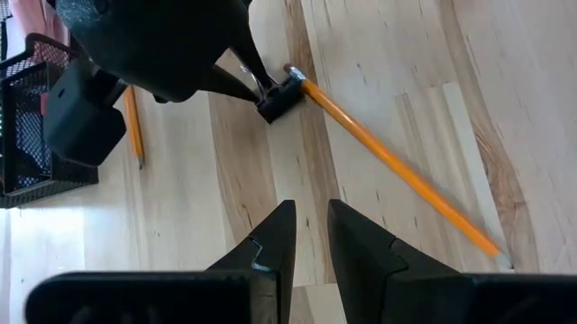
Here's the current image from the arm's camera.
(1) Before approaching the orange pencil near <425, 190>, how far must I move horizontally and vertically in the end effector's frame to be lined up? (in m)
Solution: right: 0.073, down: 0.021
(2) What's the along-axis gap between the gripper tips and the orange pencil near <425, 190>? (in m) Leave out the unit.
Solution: 0.067
